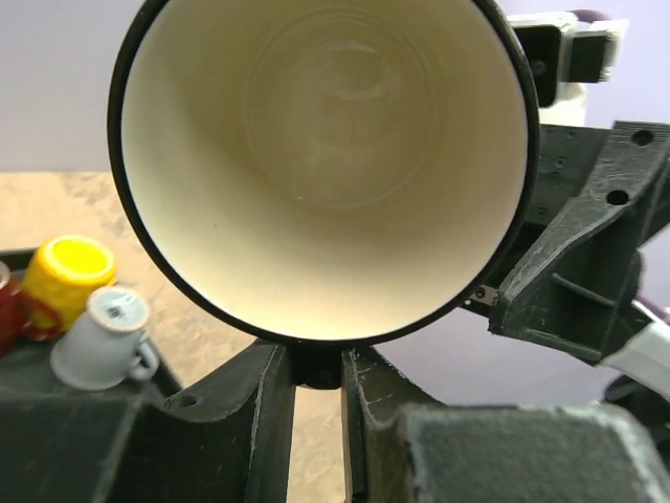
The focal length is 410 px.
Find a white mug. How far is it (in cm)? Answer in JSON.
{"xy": [106, 348], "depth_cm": 43.7}
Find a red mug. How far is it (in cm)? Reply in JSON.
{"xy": [17, 304], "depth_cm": 41.6}
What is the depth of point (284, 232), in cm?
12.5
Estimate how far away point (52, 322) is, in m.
0.461
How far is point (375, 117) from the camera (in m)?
0.125
